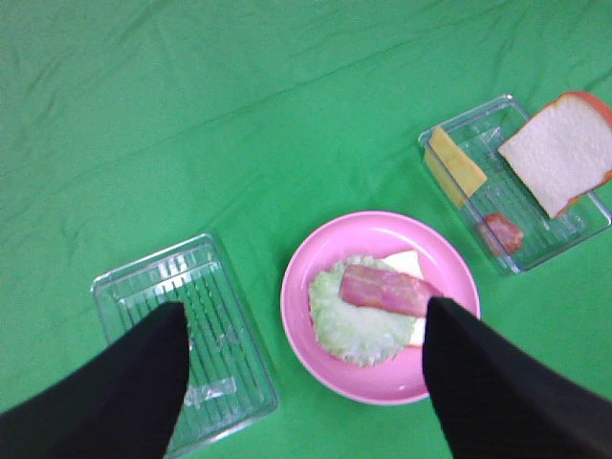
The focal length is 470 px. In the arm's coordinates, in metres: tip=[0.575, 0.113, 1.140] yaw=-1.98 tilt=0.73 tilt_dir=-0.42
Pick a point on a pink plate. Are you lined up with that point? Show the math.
Pink plate: at (379, 234)
Spot straight below the gripper: (291, 377)
Gap right in the picture ~ 0.100 m
Gap up in the picture ~ 0.156 m
Picture right, in the arm's axes = (cos(yaw), sin(yaw)) = (cos(-1.98), sin(-1.98)) = (-0.398, -0.917)
Picture up, in the arm's axes = (-sin(yaw), cos(yaw)) = (0.917, -0.398)
Move = gap right * picture right + gap up * picture up = 0.100 * (-0.398, -0.917) + 0.156 * (0.917, -0.398) = (0.103, -0.154) m
New position = tip + move = (0.575, 0.113) + (0.103, -0.154) = (0.678, -0.041) m
Distance to move = sqrt(0.103**2 + (-0.154)**2) = 0.185 m
Lined up (within 0.02 m)? 0.185 >= 0.02, so no
